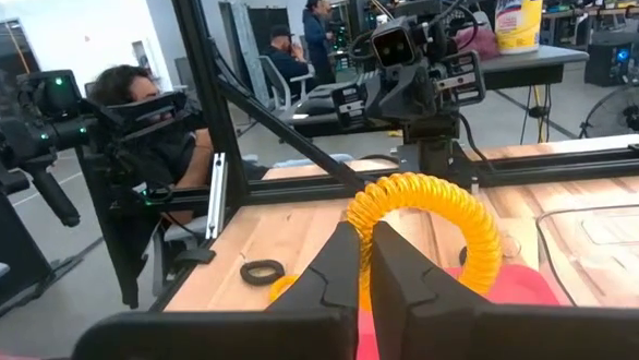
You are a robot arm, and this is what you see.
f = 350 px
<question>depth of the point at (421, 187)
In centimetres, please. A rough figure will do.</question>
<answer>11 centimetres</answer>
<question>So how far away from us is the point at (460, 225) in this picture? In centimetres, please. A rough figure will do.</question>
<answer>11 centimetres</answer>
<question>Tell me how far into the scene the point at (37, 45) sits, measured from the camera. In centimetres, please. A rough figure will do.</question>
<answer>397 centimetres</answer>
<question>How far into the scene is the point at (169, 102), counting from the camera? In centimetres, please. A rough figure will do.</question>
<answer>79 centimetres</answer>
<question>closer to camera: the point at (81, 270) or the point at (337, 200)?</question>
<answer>the point at (337, 200)</answer>
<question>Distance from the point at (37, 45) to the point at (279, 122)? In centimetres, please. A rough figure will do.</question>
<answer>480 centimetres</answer>
